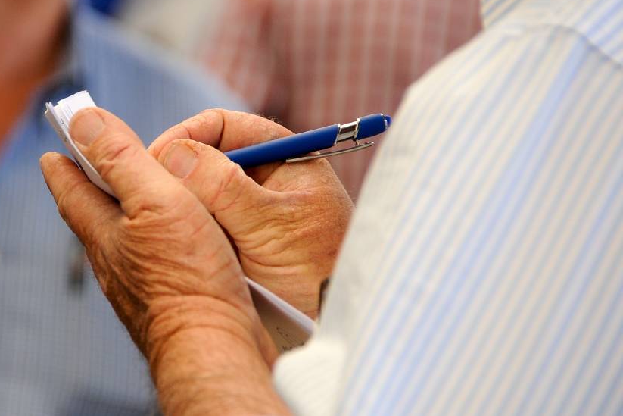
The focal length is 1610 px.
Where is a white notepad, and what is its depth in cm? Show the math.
Location: (263, 298)
Opposite edges: (46, 104), (304, 342)
Apparent span = √((304 − 46)² + (342 − 104)²) = 351 px
True span ≈ 17.2 cm
Depth = focal length × true span / apparent span = 1610 × 17.2 / 351 = 78.9 cm
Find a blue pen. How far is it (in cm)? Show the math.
Location: (311, 143)
Opposite edges: (229, 159), (391, 123)
Apparent span = √((391 − 229)² + (159 − 123)²) = 166 px
True span ≈ 8.5 cm
Depth = focal length × true span / apparent span = 1610 × 8.5 / 166 = 82.4 cm
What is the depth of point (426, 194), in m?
0.656
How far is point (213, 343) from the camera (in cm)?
74.9
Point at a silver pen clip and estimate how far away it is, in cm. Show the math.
Location: (341, 136)
Opposite edges: (286, 163), (356, 135)
Apparent span = √((356 − 286)² + (163 − 135)²) = 75 px
True span ≈ 3.8 cm
Depth = focal length × true span / apparent span = 1610 × 3.8 / 75 = 81.6 cm
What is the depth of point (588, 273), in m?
0.647
